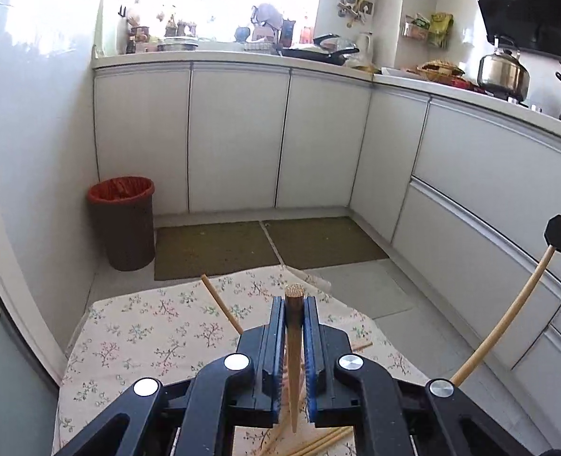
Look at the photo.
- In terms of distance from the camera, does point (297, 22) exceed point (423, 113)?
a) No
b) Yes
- b
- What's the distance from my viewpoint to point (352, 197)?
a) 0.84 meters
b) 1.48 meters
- b
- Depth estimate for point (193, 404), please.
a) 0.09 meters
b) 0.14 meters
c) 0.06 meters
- c
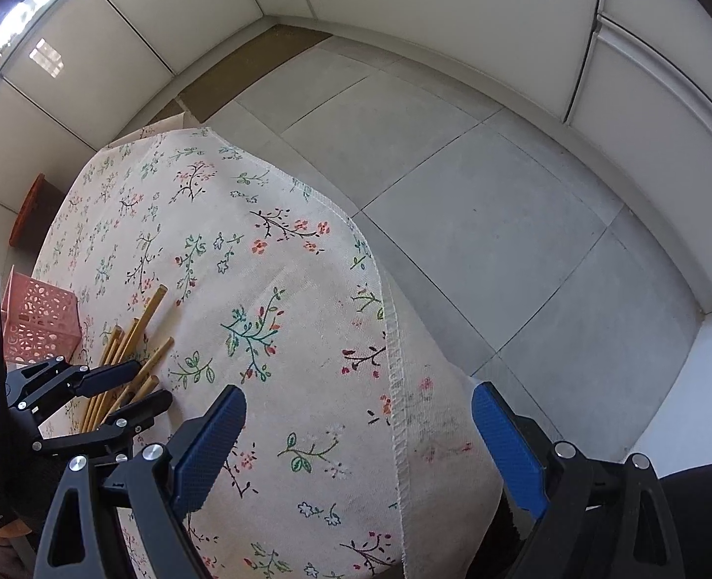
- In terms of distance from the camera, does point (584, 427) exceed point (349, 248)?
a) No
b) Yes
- b
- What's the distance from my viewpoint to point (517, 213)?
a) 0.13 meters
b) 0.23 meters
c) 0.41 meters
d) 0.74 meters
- c
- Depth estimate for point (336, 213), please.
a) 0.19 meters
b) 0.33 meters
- a
